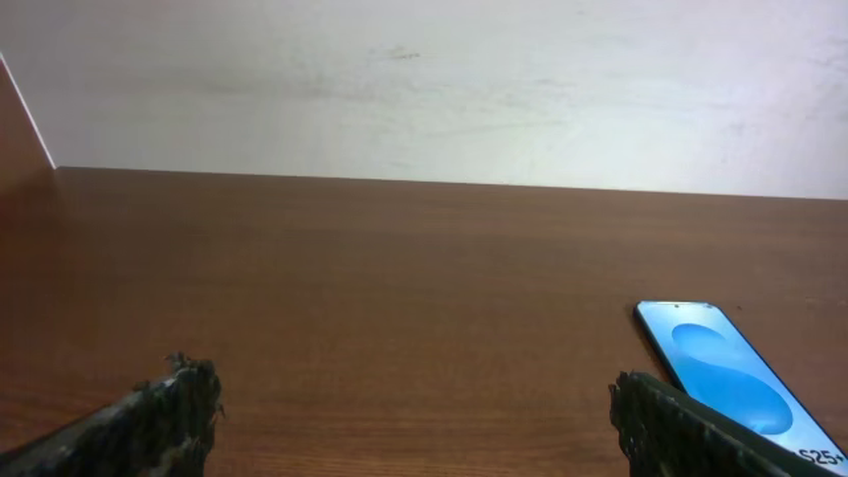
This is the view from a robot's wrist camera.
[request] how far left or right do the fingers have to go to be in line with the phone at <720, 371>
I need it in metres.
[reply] right: 0.221
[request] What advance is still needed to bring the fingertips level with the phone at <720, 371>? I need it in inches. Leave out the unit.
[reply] 6.8
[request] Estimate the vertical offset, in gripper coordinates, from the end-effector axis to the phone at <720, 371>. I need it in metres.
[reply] down: 0.156
